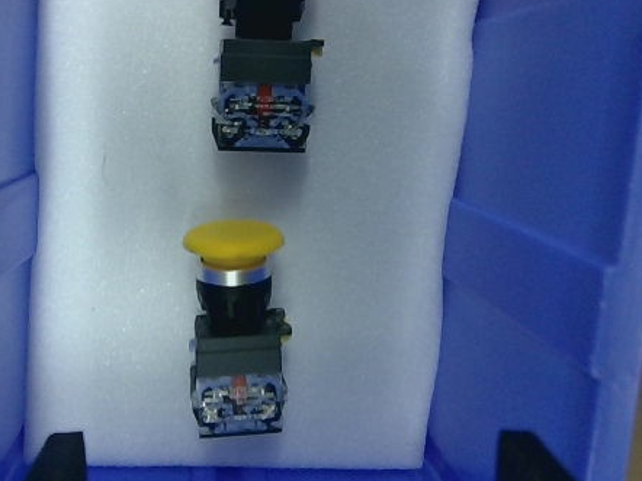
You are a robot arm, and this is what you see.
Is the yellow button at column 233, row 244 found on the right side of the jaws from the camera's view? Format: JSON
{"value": false}
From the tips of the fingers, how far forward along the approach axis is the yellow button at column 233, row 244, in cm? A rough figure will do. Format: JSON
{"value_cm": 9}
